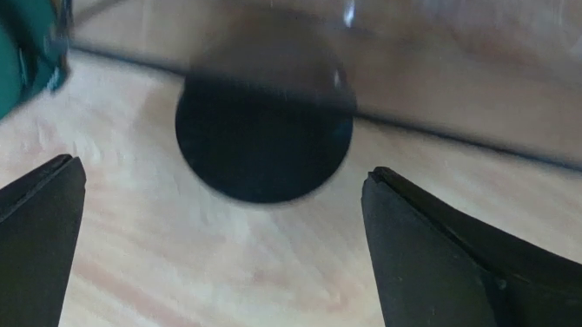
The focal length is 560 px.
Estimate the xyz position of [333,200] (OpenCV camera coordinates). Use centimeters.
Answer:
(1.3, 1.2, 18.5)

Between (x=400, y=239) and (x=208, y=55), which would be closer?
(x=400, y=239)

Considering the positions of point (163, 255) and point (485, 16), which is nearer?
point (485, 16)

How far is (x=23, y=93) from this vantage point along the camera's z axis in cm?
15.7

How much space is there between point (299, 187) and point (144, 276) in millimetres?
69

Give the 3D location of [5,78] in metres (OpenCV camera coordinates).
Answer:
(-0.082, -0.024, 0.152)

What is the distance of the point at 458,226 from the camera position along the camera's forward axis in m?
0.105

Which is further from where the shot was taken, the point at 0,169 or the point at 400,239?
the point at 0,169

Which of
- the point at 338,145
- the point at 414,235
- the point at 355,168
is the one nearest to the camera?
the point at 414,235

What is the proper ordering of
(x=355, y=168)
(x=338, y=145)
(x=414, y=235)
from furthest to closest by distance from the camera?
(x=355, y=168) → (x=338, y=145) → (x=414, y=235)

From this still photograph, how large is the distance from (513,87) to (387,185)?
0.065 meters

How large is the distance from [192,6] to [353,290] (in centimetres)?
10.9

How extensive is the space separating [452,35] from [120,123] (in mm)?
103

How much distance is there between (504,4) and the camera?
0.530ft

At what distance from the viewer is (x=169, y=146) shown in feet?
0.578

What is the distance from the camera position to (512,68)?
0.553 feet

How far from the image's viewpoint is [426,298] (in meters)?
0.107

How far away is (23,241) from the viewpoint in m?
0.104

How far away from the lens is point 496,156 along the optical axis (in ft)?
0.589

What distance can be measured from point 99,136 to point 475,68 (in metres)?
0.117

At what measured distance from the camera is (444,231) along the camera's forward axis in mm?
102

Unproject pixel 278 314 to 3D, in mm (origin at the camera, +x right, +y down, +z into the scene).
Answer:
(-5, 52, 202)

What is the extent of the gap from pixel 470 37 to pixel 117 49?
0.104m
